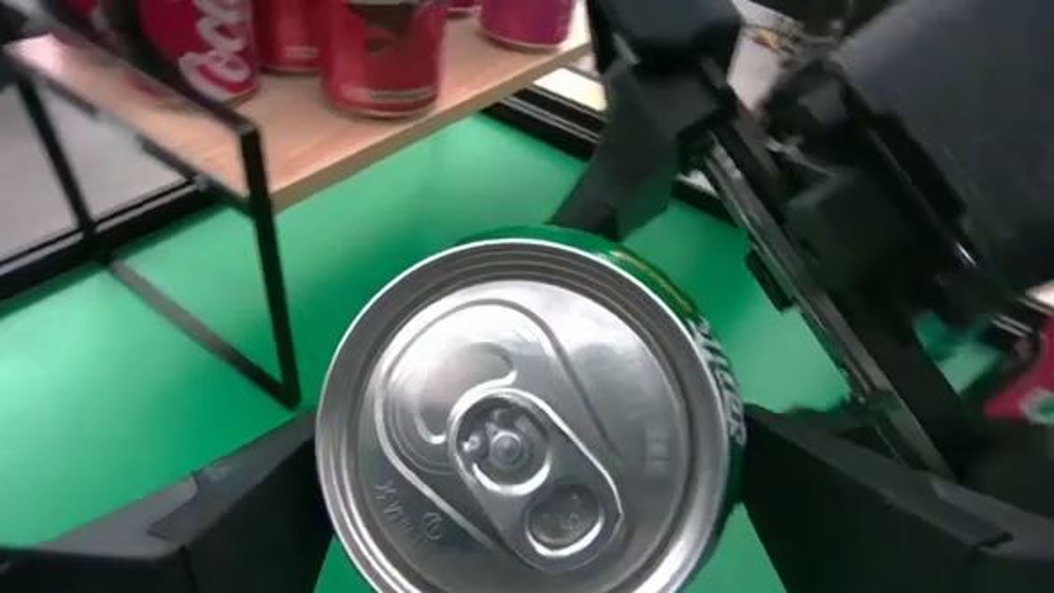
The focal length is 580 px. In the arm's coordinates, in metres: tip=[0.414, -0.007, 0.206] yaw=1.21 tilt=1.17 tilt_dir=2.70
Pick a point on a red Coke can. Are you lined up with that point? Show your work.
Red Coke can: pixel (186, 36)
Spot straight below the gripper: (542, 426)
Offset right in the image ≈ -0.145 m
Offset up in the image ≈ 0.205 m
Image right, in the arm's axes = (cos(yaw), sin(yaw)) = (cos(1.21), sin(1.21)) = (0.353, 0.936)
Image up, in the arm's axes = (-sin(yaw), cos(yaw)) = (-0.936, 0.353)
Move = offset right × image right + offset up × image up = -0.145 × (0.353, 0.936) + 0.205 × (-0.936, 0.353) = (-0.243, -0.063) m
Target = tip + move = (0.414, -0.007) + (-0.243, -0.063) = (0.171, -0.070) m
Length of the move = √((-0.243)² + (-0.063)²) = 0.251 m
Lined up (within 0.02 m)? 0.251 ≥ 0.02, so no
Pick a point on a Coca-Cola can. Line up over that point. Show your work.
Coca-Cola can: pixel (383, 43)
Spot straight below the gripper: (542, 426)
Offset right in the image ≈ -0.060 m
Offset up in the image ≈ 0.218 m
Image right, in the arm's axes = (cos(yaw), sin(yaw)) = (cos(1.21), sin(1.21)) = (0.353, 0.936)
Image up, in the arm's axes = (-sin(yaw), cos(yaw)) = (-0.936, 0.353)
Move = offset right × image right + offset up × image up = -0.060 × (0.353, 0.936) + 0.218 × (-0.936, 0.353) = (-0.225, 0.021) m
Target = tip + move = (0.414, -0.007) + (-0.225, 0.021) = (0.189, 0.014) m
Length of the move = √((-0.225)² + 0.021²) = 0.226 m
Lined up before moving (within 0.02 m)? 0.226 ≥ 0.02, so no
